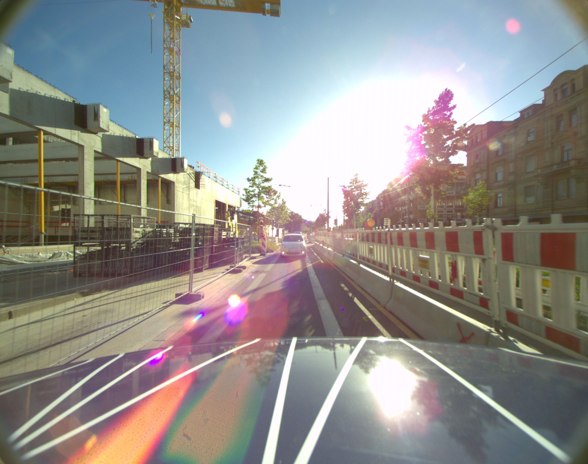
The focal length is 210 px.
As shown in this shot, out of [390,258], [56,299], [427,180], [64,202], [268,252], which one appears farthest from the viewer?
[64,202]

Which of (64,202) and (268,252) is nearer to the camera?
(268,252)

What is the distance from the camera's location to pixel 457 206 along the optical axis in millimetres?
61971

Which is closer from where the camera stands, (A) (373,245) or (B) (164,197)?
(A) (373,245)

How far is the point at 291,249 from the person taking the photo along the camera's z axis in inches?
497

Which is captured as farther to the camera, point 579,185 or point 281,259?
point 579,185

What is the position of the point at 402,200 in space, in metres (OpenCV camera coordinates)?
(38.95, -12.11, 74.68)

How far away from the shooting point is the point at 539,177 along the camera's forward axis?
2474 centimetres

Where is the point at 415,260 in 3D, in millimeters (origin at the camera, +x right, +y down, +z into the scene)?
(1856, 399, 3186)

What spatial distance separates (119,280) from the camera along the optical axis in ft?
21.5

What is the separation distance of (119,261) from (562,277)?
8664mm

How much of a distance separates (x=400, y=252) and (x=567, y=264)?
2259 millimetres

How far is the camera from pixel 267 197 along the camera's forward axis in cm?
1839

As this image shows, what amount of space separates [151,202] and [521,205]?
4566 centimetres

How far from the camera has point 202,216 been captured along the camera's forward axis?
857 inches

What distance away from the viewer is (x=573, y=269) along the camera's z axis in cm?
131

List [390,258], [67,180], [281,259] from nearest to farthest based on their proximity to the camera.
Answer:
[390,258], [281,259], [67,180]

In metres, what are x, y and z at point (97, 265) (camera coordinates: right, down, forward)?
(-5.95, 0.94, 6.20)

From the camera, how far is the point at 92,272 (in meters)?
6.19

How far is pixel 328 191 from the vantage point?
3107cm

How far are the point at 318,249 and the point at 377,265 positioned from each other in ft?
42.0

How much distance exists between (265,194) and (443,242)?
61.7 ft

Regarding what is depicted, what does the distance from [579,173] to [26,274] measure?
139ft
